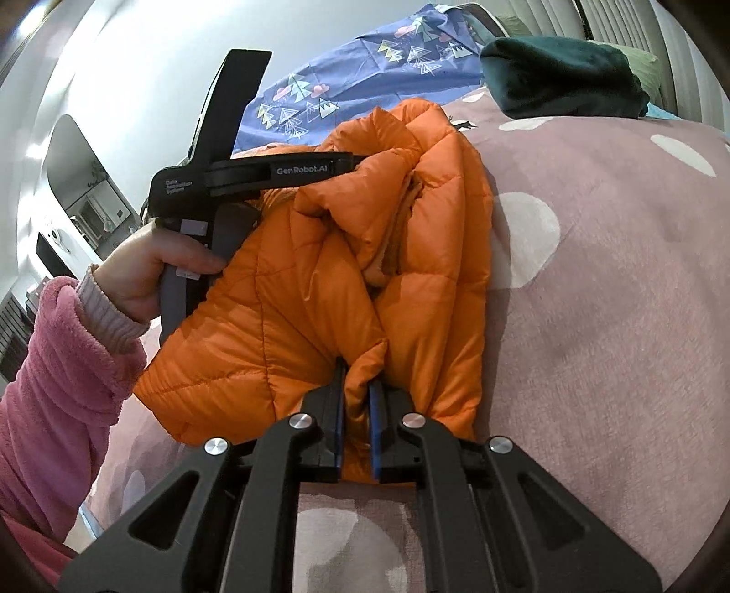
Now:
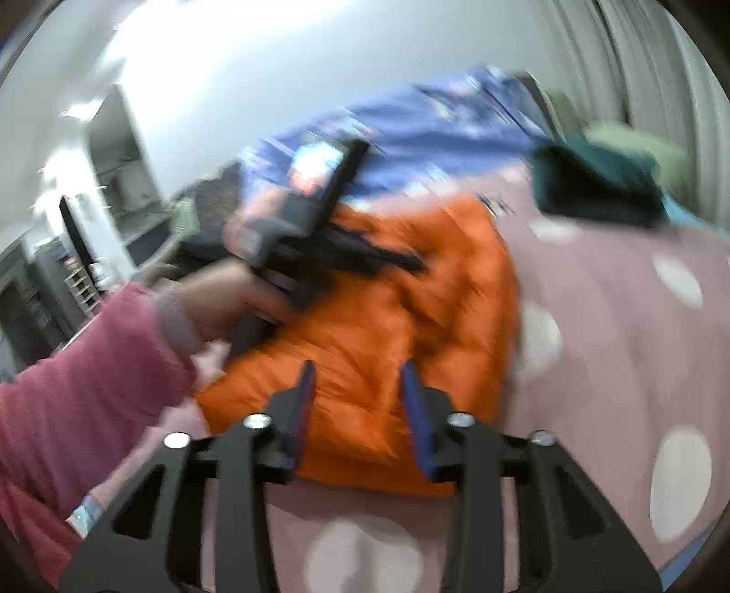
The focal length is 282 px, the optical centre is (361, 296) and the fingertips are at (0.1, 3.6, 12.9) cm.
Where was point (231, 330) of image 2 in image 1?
[157, 301]
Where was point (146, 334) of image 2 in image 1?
[65, 321]
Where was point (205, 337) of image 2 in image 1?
[133, 314]
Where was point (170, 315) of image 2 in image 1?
[89, 297]
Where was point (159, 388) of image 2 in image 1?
[95, 380]
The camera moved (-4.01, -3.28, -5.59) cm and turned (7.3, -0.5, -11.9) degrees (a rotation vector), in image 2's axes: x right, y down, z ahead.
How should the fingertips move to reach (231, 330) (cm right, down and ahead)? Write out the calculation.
Same point in image 1: (157, 301)
Lens distortion: too large to triangulate
Depth by eye ≈ 20.7 cm
Right of the camera ≈ -10.4 cm
Down from the camera ≈ 2.7 cm
Offset = (right, down, depth) - fingertips = (-10.4, 2.7, 20.7) - (0.1, 3.6, 12.9) = (-10.5, -0.9, 7.8) cm
Is that point where the fingertips would close? no
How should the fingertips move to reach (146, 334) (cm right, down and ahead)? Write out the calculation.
Same point in image 1: (65, 321)
Lens distortion: too large to triangulate
Depth by eye ≈ 15.0 cm
Right of the camera ≈ -14.7 cm
Down from the camera ≈ 2.6 cm
Offset = (right, down, depth) - fingertips = (-14.7, 2.6, 15.0) - (0.1, 3.6, 12.9) = (-14.8, -1.0, 2.1) cm
Is that point where the fingertips would close? no
